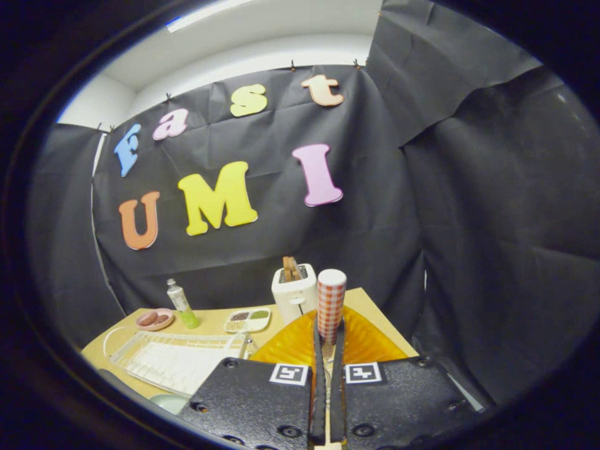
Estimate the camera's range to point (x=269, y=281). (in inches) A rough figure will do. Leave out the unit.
33

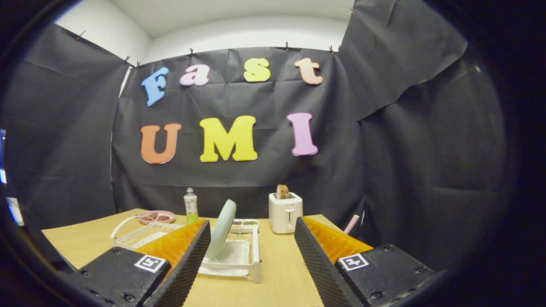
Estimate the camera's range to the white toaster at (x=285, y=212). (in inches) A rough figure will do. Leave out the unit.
25

